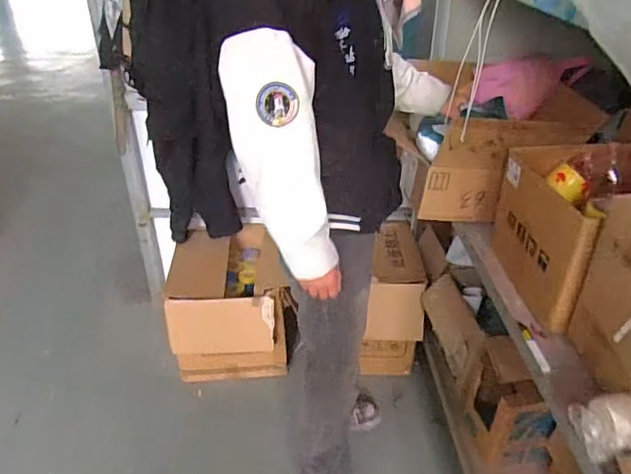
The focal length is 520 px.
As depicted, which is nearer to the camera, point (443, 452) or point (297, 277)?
point (297, 277)

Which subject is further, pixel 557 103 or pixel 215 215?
pixel 215 215

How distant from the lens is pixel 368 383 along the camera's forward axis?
5.713 ft

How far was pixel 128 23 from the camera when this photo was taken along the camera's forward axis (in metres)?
1.39

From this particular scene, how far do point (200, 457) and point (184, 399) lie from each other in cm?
20.2

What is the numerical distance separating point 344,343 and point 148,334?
3.539ft

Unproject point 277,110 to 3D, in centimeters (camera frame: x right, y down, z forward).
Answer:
(-6.4, -21.1, 85.8)

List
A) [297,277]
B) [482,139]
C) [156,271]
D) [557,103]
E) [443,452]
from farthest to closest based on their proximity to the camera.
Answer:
[156,271] → [443,452] → [557,103] → [482,139] → [297,277]

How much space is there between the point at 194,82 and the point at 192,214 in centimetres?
45.6

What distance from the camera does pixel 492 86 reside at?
1.38 meters

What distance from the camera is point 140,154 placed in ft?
5.55

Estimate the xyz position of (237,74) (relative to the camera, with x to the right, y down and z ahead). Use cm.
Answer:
(-12.7, -26.5, 84.2)

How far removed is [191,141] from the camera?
1608 mm

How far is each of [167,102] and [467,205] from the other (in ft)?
3.01

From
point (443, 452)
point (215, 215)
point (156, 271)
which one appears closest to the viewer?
point (443, 452)

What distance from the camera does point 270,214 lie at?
969 millimetres

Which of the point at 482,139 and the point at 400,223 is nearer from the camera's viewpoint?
the point at 482,139

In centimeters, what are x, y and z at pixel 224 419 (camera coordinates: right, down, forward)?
(-30.9, 61.8, 174.7)

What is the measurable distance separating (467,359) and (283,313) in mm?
573

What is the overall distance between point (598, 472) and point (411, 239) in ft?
3.52

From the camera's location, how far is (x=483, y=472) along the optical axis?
1308 mm

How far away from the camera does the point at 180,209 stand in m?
1.74

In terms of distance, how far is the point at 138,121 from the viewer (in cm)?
163.1
